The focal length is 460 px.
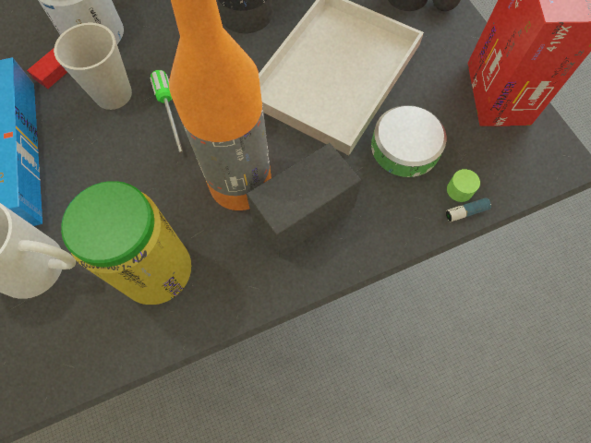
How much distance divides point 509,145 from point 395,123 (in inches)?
5.99

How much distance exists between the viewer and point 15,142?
525mm

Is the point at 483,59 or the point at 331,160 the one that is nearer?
the point at 331,160

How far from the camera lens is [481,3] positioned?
153.6cm

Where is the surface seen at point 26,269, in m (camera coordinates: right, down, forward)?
(-0.270, 0.048, 0.462)

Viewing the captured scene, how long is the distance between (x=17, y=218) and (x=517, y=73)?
0.54 meters

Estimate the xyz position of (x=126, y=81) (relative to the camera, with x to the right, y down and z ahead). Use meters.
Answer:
(-0.214, -0.177, 0.584)

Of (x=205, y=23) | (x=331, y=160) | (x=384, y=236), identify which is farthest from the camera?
(x=384, y=236)

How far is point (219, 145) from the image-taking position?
41.3cm

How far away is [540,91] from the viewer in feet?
1.72

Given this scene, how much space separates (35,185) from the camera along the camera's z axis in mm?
547

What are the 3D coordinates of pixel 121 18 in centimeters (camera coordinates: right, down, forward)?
(-25.0, -29.1, 66.3)

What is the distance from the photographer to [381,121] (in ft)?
1.81

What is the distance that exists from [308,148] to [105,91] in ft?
0.85

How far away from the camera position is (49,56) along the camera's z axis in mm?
614

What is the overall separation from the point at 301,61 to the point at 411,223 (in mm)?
269

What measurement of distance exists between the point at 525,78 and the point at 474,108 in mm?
97

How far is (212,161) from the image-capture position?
44.2 centimetres

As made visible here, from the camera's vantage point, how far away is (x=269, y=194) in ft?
1.56

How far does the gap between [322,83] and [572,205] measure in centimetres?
97.0

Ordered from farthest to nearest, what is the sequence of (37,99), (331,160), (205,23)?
(37,99), (331,160), (205,23)

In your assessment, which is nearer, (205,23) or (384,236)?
(205,23)
